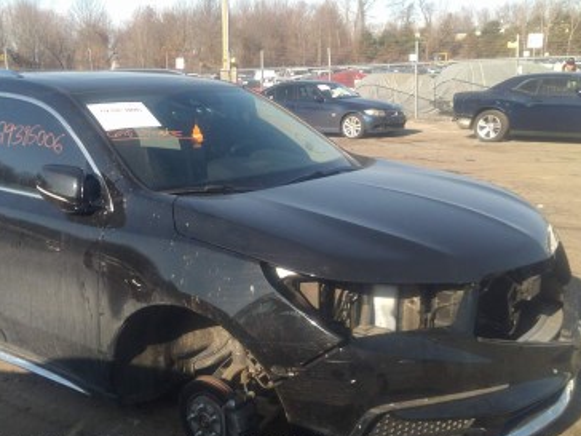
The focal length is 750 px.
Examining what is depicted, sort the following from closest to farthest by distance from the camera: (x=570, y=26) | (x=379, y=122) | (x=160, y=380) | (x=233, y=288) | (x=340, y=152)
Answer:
(x=233, y=288)
(x=160, y=380)
(x=340, y=152)
(x=379, y=122)
(x=570, y=26)

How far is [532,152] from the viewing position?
15.5m

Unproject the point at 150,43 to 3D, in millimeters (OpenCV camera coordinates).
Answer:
(-8642, -10740, 46108)

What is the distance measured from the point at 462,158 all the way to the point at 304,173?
1073 centimetres

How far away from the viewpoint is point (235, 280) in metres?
3.01

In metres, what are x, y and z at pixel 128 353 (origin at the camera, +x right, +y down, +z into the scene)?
(-0.77, 0.65, 3.49)

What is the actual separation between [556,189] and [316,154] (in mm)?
7218

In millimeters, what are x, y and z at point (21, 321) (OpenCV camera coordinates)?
(-1427, 549, 3843)

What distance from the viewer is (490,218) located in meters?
3.52

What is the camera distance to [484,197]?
3.94m

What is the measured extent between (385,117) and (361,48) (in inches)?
1589

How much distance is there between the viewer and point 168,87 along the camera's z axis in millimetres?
4310

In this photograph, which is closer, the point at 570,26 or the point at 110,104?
the point at 110,104

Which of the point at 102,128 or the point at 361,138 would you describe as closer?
the point at 102,128

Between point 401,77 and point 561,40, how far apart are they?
1959cm

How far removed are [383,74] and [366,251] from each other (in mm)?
24164

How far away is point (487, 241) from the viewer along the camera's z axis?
322 centimetres

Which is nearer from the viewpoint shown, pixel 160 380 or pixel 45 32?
pixel 160 380

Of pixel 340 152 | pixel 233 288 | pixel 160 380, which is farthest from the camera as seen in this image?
pixel 340 152

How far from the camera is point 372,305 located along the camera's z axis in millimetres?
2920

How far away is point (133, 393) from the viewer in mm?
3572

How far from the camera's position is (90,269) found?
3.46 metres

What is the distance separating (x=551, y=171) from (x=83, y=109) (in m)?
10.3
